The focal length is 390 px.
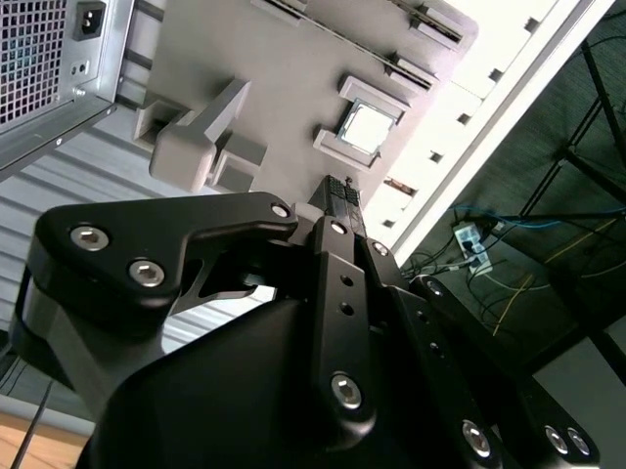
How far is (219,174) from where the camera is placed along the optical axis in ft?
1.052

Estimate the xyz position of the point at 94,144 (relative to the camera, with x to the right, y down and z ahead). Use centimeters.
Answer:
(-20.1, -8.2, 35.5)

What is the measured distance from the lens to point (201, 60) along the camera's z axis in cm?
30.6

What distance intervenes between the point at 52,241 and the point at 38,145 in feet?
0.735

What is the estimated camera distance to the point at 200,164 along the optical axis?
0.672ft

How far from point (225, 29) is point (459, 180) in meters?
0.238

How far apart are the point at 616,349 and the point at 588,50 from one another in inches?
32.43

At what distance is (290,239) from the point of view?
4.54 inches

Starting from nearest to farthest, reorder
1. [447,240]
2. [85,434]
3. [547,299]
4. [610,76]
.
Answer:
[85,434] → [610,76] → [447,240] → [547,299]

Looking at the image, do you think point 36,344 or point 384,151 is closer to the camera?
point 36,344

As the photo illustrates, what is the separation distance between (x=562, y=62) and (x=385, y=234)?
0.676ft

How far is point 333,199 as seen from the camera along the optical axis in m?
0.155

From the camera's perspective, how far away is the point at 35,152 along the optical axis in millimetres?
240

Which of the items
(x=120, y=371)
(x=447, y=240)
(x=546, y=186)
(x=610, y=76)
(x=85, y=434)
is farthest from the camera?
(x=447, y=240)

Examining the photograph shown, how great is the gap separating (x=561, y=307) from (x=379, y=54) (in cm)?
160.0

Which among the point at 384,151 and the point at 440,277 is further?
the point at 440,277

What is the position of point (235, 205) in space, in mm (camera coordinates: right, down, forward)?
(-21, -7, 106)

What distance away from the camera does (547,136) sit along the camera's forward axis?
3.846 feet

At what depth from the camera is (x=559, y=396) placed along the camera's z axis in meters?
1.582

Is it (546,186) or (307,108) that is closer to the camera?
(307,108)

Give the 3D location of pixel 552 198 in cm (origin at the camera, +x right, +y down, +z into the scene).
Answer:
(79.2, -11.1, 126.4)

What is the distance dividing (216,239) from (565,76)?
1.306 m

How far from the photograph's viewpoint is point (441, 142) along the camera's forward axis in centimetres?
34.2
